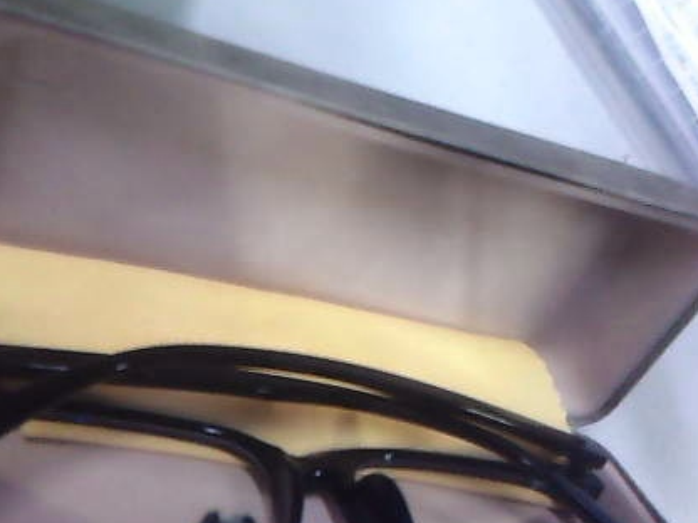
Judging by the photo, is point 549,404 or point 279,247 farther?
point 549,404

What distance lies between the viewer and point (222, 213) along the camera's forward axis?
14.3 cm

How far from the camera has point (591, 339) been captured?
179mm

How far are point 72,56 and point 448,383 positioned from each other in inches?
3.90

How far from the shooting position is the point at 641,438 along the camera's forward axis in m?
0.212

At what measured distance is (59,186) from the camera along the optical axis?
0.133m

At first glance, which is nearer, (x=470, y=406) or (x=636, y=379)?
(x=470, y=406)

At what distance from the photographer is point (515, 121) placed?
21.2 centimetres

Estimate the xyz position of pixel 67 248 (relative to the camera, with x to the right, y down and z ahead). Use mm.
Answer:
(-54, -2, 143)

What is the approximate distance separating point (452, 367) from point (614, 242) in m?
0.043

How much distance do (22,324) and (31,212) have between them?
0.020 metres

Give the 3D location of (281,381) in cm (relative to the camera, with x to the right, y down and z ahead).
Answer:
(-1.3, 2.2, 14.2)

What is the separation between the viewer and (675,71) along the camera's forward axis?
23.4 centimetres

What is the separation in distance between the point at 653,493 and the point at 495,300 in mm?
81

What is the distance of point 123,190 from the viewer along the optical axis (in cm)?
13.7

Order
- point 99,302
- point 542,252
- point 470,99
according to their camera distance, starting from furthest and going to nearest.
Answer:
point 470,99
point 542,252
point 99,302

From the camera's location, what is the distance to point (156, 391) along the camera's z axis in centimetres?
14.6
